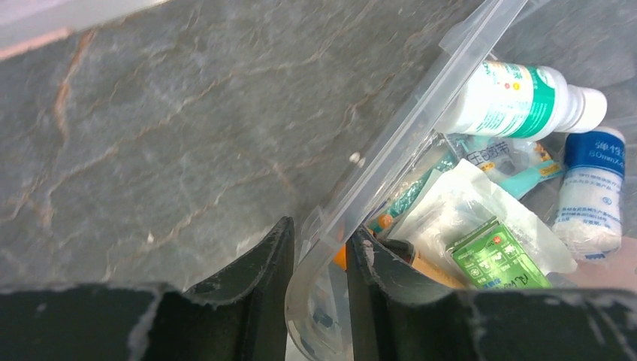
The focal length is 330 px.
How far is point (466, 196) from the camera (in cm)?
18.4
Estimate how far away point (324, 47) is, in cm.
23.0
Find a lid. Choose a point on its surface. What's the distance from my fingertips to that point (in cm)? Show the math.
Where the fingertips would meet: pixel (319, 222), depth ≈ 14.9 cm
Lid: pixel (596, 104), depth ≈ 18.9 cm
Ahead = object depth − fingertip depth = 18.9 − 14.9 = 4.0 cm
Right of the fingertips ≈ 16.2 cm
Down from the fingertips ≈ -6.4 cm
Total distance = √(ahead² + right² + down²) = √(4.0² + 16.2² + (-6.4)²) = 17.9 cm
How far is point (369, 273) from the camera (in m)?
0.08
